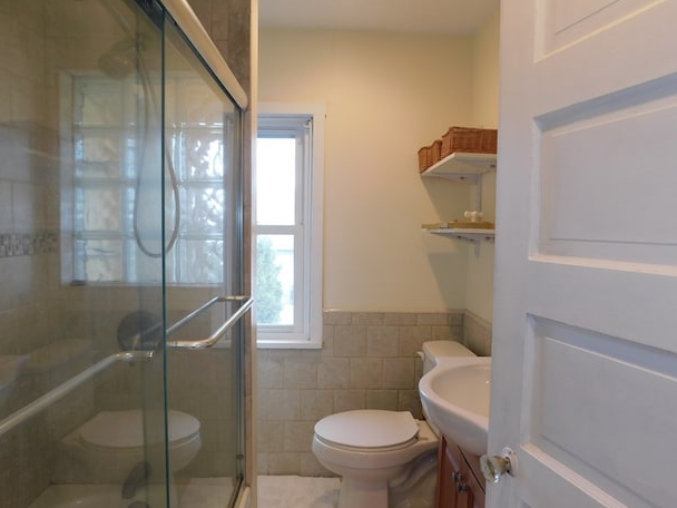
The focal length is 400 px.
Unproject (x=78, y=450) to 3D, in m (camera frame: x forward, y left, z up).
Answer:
(1.08, 0.70, -0.53)

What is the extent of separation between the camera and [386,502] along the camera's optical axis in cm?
181

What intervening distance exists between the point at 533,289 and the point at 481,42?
1.77 metres

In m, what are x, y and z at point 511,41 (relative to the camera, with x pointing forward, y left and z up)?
(0.80, -0.35, 0.43)

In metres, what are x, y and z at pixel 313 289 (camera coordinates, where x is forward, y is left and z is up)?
(2.20, 0.14, -0.19)

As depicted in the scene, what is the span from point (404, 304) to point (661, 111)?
69.5 inches

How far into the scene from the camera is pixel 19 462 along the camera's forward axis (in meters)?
1.06

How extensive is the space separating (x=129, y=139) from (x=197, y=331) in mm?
542

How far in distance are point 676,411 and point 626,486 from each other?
0.15m

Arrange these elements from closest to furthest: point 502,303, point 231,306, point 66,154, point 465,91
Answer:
point 502,303
point 66,154
point 231,306
point 465,91

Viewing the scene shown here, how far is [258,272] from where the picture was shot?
2.31 metres

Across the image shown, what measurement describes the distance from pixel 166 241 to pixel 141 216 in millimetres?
79

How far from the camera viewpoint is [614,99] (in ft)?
1.92

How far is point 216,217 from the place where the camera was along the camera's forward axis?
1282mm

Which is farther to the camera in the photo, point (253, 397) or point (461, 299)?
point (461, 299)

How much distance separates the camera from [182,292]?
1076mm

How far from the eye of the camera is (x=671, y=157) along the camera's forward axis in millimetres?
512

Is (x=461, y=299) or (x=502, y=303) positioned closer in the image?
(x=502, y=303)

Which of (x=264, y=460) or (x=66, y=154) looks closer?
(x=66, y=154)

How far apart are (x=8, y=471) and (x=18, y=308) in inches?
17.1

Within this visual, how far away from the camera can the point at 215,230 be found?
128 cm

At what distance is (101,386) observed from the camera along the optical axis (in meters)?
0.99

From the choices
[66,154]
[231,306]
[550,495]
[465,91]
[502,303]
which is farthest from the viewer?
[465,91]
